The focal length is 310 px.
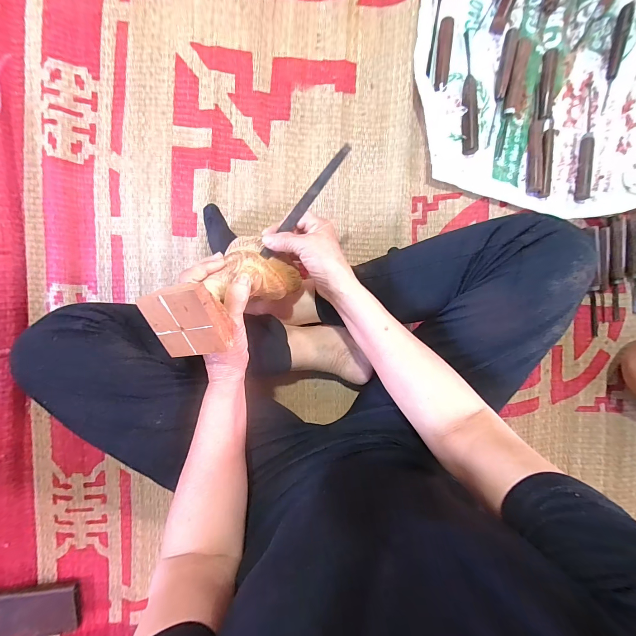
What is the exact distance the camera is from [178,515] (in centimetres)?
31.4

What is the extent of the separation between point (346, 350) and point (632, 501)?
23.77 inches

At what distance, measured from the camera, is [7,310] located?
1.501 ft

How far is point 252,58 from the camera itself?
1.586 feet

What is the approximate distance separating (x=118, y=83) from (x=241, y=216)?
269 millimetres

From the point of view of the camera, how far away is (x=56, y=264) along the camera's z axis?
47.7cm

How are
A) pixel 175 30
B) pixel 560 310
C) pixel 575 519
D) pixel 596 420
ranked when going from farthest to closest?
pixel 596 420
pixel 175 30
pixel 560 310
pixel 575 519

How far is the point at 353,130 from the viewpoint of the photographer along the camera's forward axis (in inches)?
19.64

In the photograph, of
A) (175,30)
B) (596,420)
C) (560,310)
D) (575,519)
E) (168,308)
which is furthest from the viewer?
(596,420)

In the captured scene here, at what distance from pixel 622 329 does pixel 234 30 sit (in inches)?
32.16

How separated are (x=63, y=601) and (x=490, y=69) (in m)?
1.106

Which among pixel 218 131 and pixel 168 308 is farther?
pixel 218 131

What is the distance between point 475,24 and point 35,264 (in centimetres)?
79.3

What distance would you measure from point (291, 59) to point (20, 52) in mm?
401

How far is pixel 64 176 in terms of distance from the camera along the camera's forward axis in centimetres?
46.9

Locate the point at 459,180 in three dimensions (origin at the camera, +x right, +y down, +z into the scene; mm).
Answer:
(235, -228, 510)

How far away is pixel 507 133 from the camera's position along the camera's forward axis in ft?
1.663

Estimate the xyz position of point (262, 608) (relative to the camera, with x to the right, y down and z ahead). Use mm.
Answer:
(-35, 183, 194)

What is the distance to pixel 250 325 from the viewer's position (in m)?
0.430

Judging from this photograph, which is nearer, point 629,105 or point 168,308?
point 168,308

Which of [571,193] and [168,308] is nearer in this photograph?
[168,308]

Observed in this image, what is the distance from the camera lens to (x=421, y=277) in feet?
1.242

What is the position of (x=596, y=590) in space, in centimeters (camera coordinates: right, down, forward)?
(14.4, 14.1, 15.9)
